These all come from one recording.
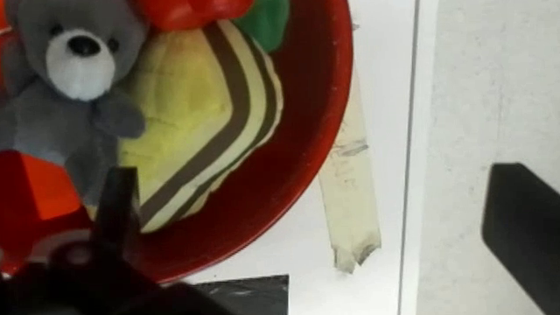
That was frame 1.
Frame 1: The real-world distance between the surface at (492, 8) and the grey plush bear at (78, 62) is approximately 1.083 meters.
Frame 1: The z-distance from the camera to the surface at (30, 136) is 0.182 meters.
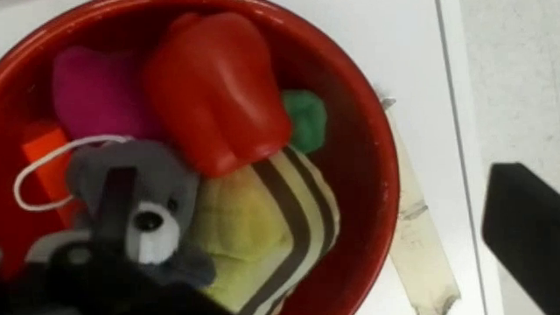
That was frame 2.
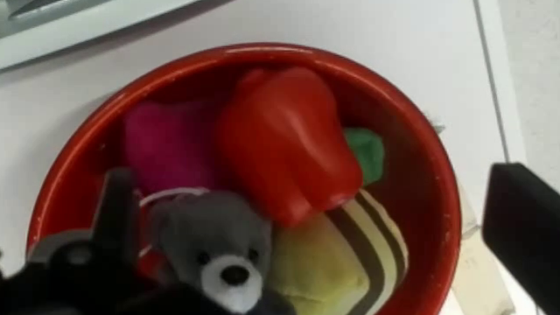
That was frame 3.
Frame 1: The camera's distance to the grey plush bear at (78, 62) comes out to 0.162 meters.
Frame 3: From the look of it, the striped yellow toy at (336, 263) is 0.219 meters from the camera.
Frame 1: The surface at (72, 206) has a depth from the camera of 0.221 meters.
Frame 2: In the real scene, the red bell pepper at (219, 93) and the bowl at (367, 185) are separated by 0.078 meters, point to point.
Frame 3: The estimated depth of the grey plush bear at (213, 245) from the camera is 0.204 meters.
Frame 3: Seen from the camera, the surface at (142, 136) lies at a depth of 0.221 meters.
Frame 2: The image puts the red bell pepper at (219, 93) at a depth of 0.188 meters.
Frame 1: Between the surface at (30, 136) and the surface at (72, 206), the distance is 0.046 meters.
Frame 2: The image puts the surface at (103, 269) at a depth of 0.108 meters.
